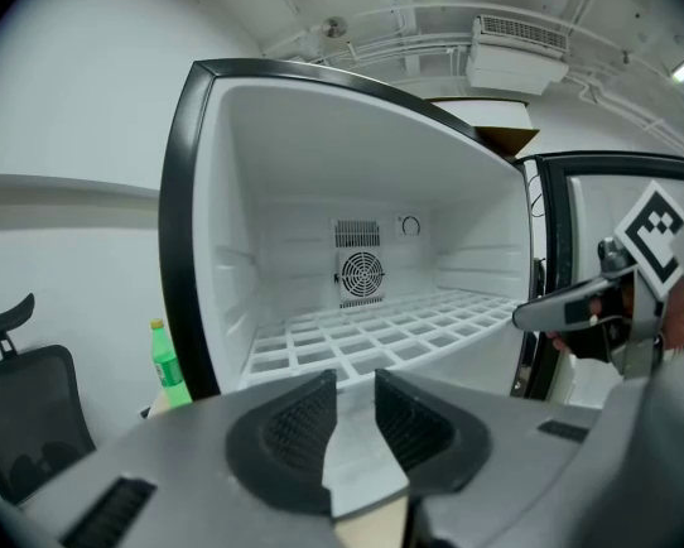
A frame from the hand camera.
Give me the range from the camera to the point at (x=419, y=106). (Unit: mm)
127 mm
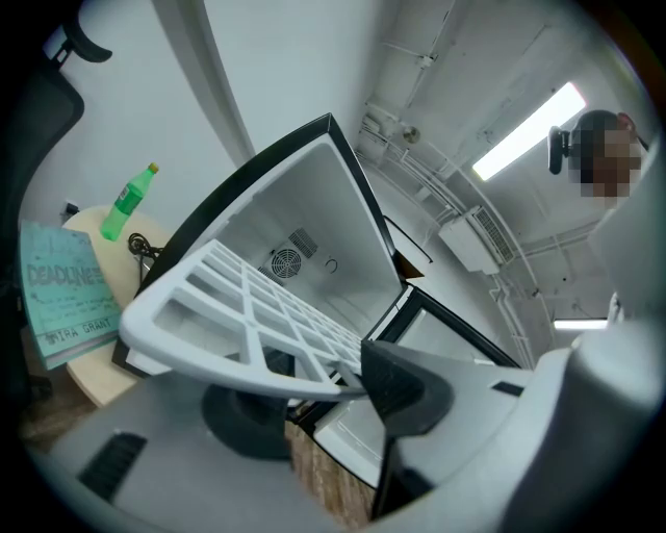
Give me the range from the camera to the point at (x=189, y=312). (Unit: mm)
270 mm
